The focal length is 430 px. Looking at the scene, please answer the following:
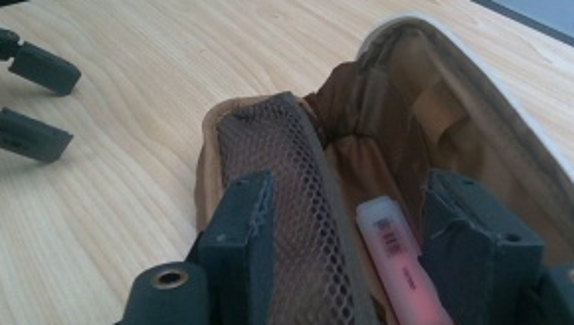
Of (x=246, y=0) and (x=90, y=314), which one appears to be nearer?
(x=90, y=314)

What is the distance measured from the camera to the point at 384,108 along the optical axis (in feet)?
0.803

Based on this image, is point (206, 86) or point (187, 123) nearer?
point (187, 123)

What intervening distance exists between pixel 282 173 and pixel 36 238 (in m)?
0.145

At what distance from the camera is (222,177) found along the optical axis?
21.6 cm

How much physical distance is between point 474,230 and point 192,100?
0.285 meters

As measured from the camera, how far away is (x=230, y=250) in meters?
0.071

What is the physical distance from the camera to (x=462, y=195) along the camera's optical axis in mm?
87

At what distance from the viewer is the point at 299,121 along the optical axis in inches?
8.82

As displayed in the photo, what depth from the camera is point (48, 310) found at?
21.1 centimetres

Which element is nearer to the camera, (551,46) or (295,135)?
(295,135)

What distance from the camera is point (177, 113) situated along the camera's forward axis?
32.1 centimetres

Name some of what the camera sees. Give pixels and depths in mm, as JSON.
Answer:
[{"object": "wooden table", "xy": [141, 32], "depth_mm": 408}, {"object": "orange highlighter", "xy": [410, 308], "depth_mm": 193}, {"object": "open brown pencil case", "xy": [341, 141], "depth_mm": 278}]

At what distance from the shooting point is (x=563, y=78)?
0.363 metres

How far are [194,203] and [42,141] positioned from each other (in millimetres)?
100

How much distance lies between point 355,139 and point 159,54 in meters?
0.201

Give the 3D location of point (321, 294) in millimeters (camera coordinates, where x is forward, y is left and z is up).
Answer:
(152, -13, -47)

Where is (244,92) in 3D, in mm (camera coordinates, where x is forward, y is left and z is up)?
(342, 33, 55)
